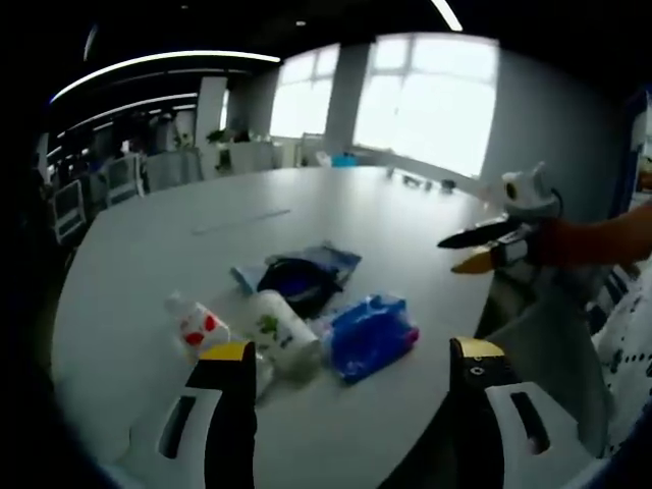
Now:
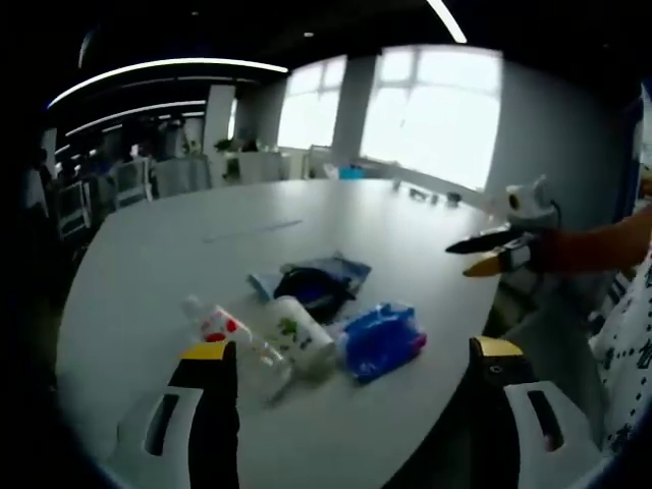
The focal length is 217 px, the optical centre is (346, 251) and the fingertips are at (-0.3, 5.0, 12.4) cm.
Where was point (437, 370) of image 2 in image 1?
[430, 366]
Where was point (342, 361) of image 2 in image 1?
[327, 359]
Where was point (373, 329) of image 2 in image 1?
[361, 324]
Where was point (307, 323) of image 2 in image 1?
[288, 320]
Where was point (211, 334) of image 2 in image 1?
[190, 334]
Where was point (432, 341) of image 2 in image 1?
[425, 336]
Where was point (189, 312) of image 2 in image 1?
[172, 309]
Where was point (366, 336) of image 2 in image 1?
[353, 332]
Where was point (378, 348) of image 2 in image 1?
[367, 344]
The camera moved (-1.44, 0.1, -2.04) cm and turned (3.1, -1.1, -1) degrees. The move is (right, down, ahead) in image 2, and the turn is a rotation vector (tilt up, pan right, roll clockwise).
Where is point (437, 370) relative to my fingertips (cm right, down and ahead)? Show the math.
In image 1: (430, 366)
Lens distortion: too large to triangulate
Depth ~ 25.3 cm
Right of the camera ~ 12.9 cm
Down from the camera ~ 16.8 cm
From the fingertips = (right, down, depth) - fingertips = (12.9, 16.8, 25.3) - (-0.3, 5.0, 12.4) = (13.2, 11.8, 12.9) cm
Would closing now pinch that exact spot? no
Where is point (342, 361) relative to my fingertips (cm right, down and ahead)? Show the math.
In image 1: (327, 359)
Lens distortion: too large to triangulate
Depth ~ 25.6 cm
Right of the camera ~ -0.5 cm
Down from the camera ~ 14.4 cm
From the fingertips = (right, down, depth) - fingertips = (-0.5, 14.4, 25.6) - (-0.3, 5.0, 12.4) = (-0.2, 9.4, 13.2) cm
Would closing now pinch that exact spot? no
